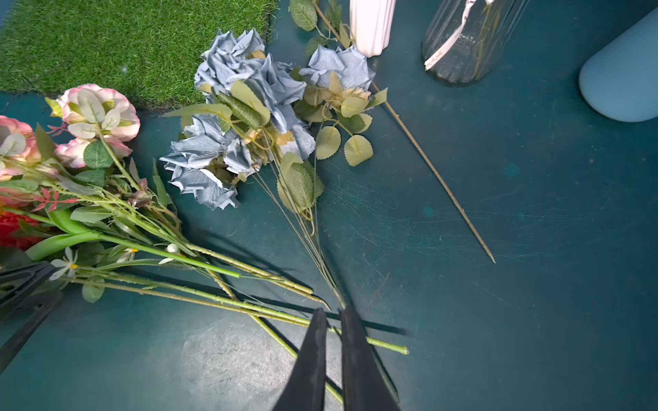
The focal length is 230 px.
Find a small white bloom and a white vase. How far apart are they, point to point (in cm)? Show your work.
Small white bloom: pixel (67, 264), depth ≈ 25.8 cm
White vase: pixel (371, 13), depth ≈ 28.3 cm
Difference in the image plane ≈ 44.6 cm
Depth difference = 28.3 - 25.8 = 2.5 cm
Total distance = sqrt(difference in the image plane^2 + depth difference^2) = sqrt(44.6^2 + 2.5^2) = 44.7 cm
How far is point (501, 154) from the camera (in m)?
0.303
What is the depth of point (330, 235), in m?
0.292
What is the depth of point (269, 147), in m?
0.242
